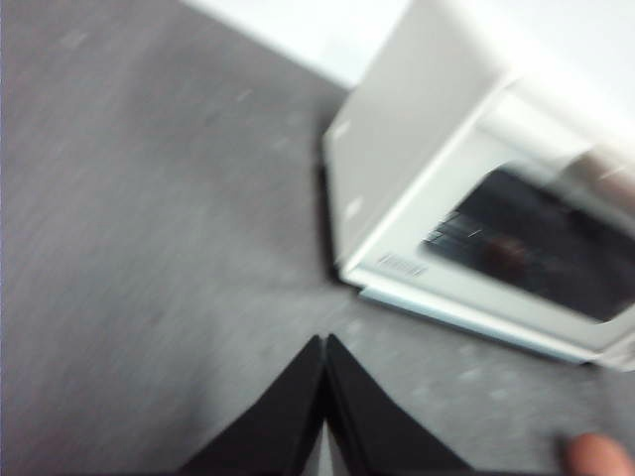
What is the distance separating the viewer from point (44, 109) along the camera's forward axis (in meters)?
0.354

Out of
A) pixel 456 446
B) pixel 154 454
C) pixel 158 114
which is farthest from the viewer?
pixel 158 114

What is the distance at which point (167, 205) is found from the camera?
0.348 metres

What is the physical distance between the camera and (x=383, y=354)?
1.157ft

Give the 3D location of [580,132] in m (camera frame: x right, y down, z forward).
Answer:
(0.155, -0.064, 0.274)

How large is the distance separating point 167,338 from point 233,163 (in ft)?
0.694

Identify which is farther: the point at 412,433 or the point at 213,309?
the point at 213,309

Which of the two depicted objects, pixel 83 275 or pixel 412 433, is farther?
pixel 83 275

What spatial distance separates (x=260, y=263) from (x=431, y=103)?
17.3 cm

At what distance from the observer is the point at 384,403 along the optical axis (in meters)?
0.083

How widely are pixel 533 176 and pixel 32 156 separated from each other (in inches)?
13.41

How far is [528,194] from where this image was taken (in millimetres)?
306

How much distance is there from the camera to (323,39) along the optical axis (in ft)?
2.250

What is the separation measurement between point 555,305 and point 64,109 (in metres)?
0.447

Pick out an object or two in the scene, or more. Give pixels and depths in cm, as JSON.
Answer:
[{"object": "oven", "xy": [467, 187], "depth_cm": 29.7}]

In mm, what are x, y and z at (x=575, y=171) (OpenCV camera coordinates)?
(162, -44, 292)

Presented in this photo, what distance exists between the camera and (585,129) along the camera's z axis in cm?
27.4

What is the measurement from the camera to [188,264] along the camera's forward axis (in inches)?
12.48
